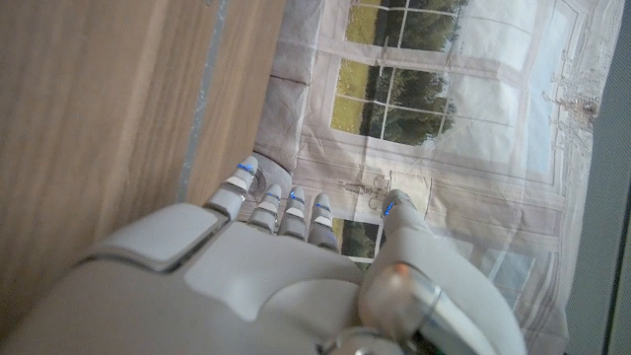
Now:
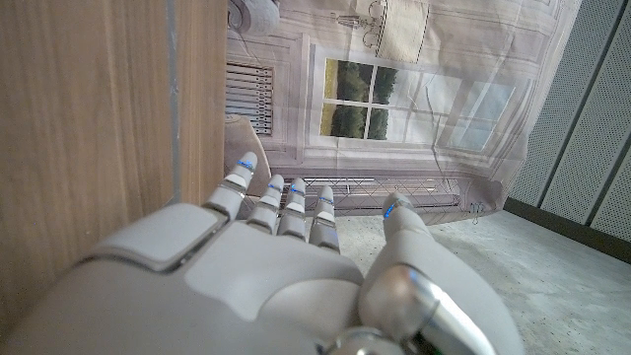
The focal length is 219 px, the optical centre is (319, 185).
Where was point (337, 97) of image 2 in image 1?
[342, 252]
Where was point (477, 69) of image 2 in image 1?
[489, 237]
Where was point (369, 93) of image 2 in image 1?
[374, 249]
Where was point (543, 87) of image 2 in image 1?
[568, 258]
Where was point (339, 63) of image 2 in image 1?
[345, 222]
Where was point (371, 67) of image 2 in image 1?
[376, 226]
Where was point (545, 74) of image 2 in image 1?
[567, 246]
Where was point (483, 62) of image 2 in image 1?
[494, 231]
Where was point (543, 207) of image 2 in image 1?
out of view
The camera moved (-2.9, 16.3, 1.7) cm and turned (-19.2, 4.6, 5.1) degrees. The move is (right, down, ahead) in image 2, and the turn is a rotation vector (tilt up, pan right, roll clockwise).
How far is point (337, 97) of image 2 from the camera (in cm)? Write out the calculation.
Same point in image 1: (342, 252)
Lens distortion: small, but non-square pixels can throw off triangulation
Estimated depth: about 53.8 cm
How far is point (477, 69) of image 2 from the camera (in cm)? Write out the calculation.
Same point in image 1: (489, 237)
Lens distortion: small, but non-square pixels can throw off triangulation
Estimated depth: about 54.8 cm
